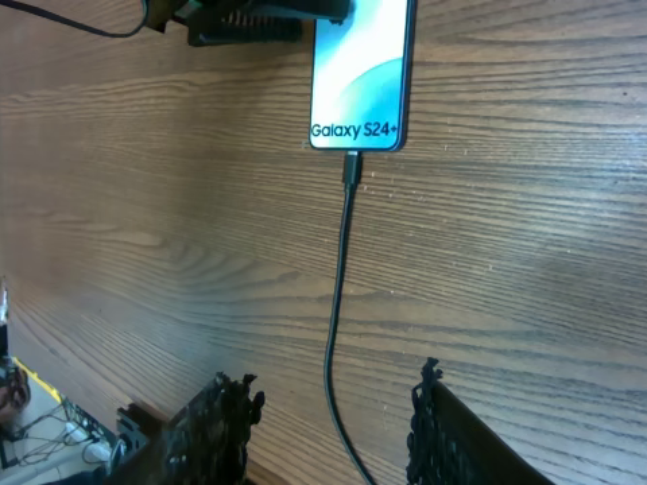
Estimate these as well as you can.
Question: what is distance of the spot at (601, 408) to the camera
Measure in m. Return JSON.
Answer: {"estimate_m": 0.225}

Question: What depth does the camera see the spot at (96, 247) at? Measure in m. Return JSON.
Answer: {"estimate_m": 0.545}

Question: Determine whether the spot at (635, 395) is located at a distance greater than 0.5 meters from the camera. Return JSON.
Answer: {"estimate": false}

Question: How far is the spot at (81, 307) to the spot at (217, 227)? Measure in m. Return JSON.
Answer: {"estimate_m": 0.305}

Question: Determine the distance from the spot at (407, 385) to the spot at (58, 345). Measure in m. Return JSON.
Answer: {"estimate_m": 0.559}

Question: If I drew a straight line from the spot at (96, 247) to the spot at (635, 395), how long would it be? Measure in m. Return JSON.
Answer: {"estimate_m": 0.552}

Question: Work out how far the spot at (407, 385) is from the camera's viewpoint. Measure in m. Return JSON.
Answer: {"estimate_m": 0.294}

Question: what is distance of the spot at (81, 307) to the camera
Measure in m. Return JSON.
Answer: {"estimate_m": 0.583}

